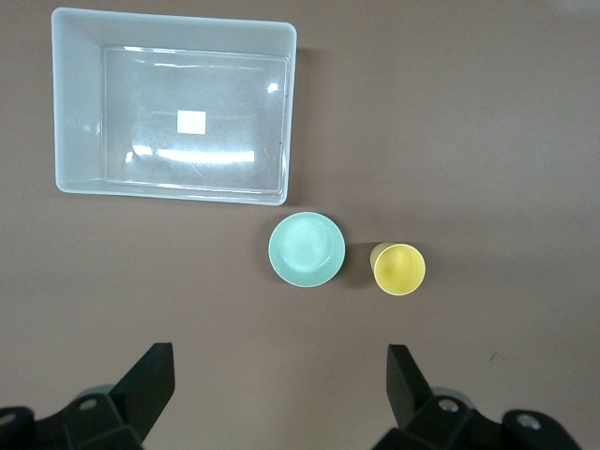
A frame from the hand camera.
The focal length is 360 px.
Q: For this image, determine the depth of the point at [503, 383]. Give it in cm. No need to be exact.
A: 65 cm.
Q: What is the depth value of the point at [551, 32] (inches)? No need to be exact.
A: 23 in.
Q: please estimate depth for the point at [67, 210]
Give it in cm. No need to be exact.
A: 60 cm.
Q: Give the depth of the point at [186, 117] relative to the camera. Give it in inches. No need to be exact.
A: 23 in.
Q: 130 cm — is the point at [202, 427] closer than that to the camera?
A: Yes.
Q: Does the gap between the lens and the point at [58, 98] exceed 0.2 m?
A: Yes.
